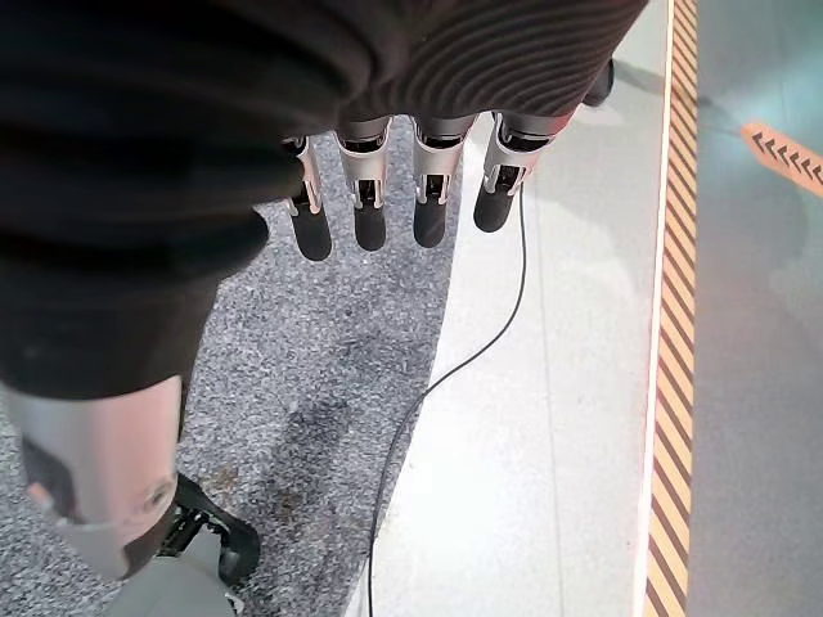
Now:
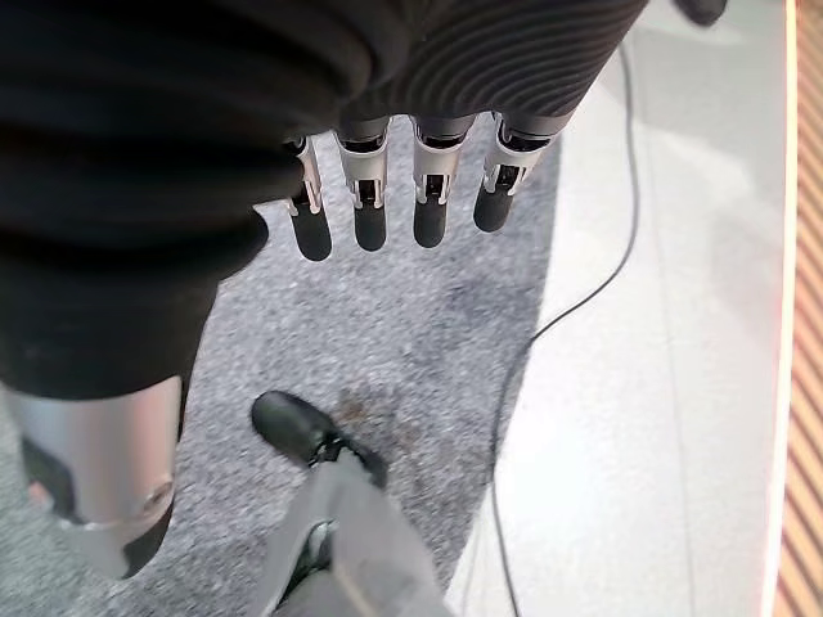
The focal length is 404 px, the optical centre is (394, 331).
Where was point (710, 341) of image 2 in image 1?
[585, 398]
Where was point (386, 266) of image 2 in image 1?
[277, 318]
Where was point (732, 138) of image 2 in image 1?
[609, 210]
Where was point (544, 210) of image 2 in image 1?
[441, 268]
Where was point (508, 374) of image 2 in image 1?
[396, 432]
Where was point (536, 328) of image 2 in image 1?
[427, 384]
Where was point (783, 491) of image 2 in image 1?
[647, 543]
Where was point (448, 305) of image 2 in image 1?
[340, 360]
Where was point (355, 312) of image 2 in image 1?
[238, 368]
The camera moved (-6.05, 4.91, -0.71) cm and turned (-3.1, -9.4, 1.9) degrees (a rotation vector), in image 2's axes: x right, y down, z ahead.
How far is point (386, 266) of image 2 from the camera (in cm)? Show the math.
Same point in image 1: (277, 318)
Lens distortion: small
With the camera's turn undone = (277, 318) rotated by (3.1, 9.4, -1.9) degrees = (345, 300)
Parallax in x = 345 - 386 = -41 px
Pixels from centre = 345 - 394 = -49 px
Depth = (focal length · move right - pixels from centre · move ahead) / parallax = (404 · (-6.05) - (-49) · (-0.71)) / (-41) = (-2444.2 - 34.79) / (-41) = -2478.99 / (-41) = 60.5 cm
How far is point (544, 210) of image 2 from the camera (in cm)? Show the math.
Same point in image 1: (441, 268)
Lens distortion: small
With the camera's turn undone = (441, 268) rotated by (3.1, 9.4, -1.9) degrees = (508, 240)
Parallax in x = 508 - 544 = -36 px
Pixels from centre = 508 - 394 = 114 px
Depth = (focal length · move right - pixels from centre · move ahead) / parallax = (404 · (-6.05) - 114 · (-0.71)) / (-36) = (-2444.2 - (-80.94)) / (-36) = -2363.26 / (-36) = 65.6 cm
